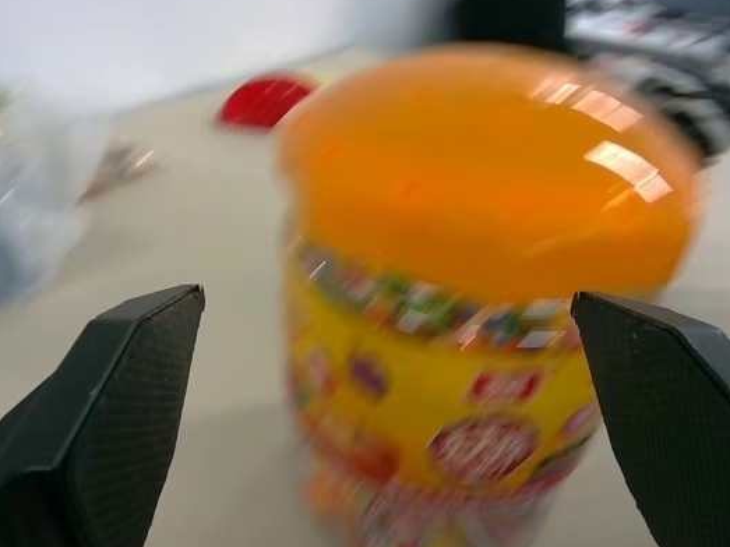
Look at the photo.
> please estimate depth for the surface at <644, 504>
Looking through the camera, the surface at <644, 504> is about 80mm away.
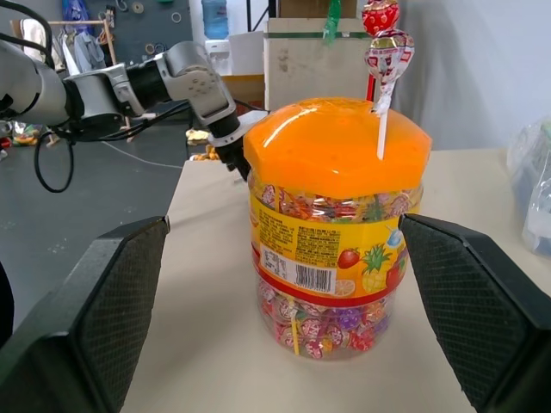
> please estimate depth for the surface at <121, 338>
Looking through the camera, the surface at <121, 338> is about 68mm away.
